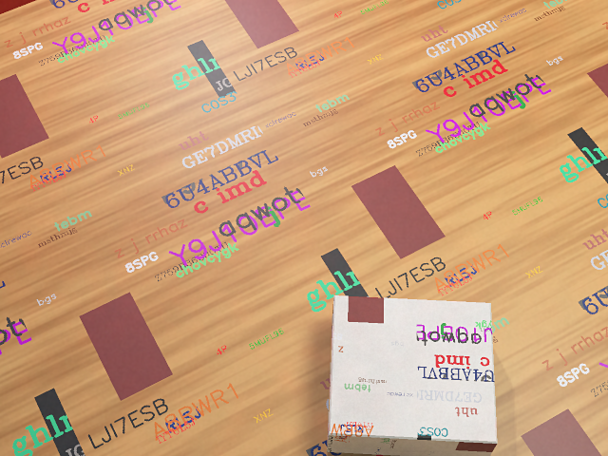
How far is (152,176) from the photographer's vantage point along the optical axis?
0.580 metres

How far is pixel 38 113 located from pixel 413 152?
0.740 ft

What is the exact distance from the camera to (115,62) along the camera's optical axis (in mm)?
620

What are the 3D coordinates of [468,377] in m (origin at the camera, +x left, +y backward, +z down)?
(-0.081, -0.490, 0.073)

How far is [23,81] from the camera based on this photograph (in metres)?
0.612

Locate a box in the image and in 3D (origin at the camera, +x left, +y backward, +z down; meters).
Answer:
[411,377], at (-0.053, -0.490, 0.073)

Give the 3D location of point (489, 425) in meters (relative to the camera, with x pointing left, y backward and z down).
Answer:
(-0.089, -0.479, 0.094)

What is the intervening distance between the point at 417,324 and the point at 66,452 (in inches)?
7.37

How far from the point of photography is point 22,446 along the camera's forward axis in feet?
1.646

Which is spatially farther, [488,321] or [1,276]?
[1,276]

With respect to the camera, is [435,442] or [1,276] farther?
[1,276]

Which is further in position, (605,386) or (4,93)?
(4,93)

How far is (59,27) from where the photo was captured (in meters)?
0.633

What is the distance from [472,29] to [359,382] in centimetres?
26.1

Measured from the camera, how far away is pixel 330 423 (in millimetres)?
479

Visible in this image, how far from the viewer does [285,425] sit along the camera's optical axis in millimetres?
508

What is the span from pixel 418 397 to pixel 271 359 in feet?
0.276

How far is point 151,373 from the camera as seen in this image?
1.709 ft
